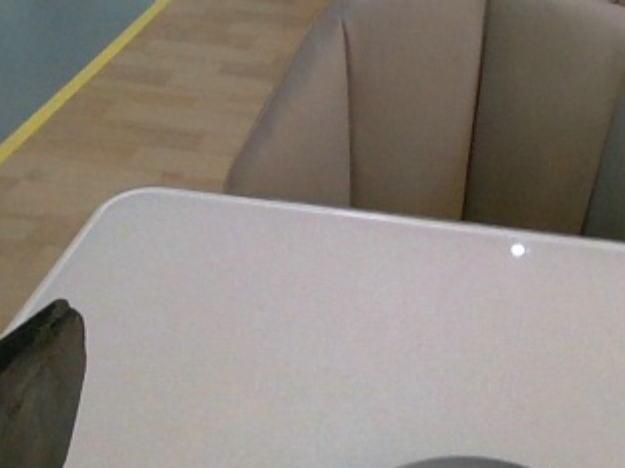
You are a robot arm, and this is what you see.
Question: Camera-to-spot at pixel (577, 27) range in millimetres?
Answer: Close to 777 mm.

Question: Need depth of the spot at pixel (396, 298) from the camera. Answer in millimetres.
Answer: The depth is 663 mm.

Question: How far is the spot at pixel (617, 143) to the spot at pixel (396, 298) in millimetres?
Answer: ~294 mm

Question: Does the spot at pixel (300, 328) appear deeper in the image than the spot at pixel (617, 143)? (Y/N)
Answer: N.

Question: Could you check which is nearer to the camera, the spot at pixel (147, 448) or the spot at pixel (372, 1)?
Answer: The spot at pixel (147, 448), I think.

Question: How far apart, point to point, are the spot at pixel (577, 27) and the spot at pixel (300, 328) in millimetres?
Answer: 416 mm or so.

Question: Give me the range from the camera to the spot at pixel (589, 244). Answer in millimetres.
Answer: Roughly 722 mm from the viewpoint.

Question: Based on this photo, what's the distance between the spot at pixel (147, 448) and the spot at pixel (372, 1) in millimetres?
Answer: Straight line: 481 mm.

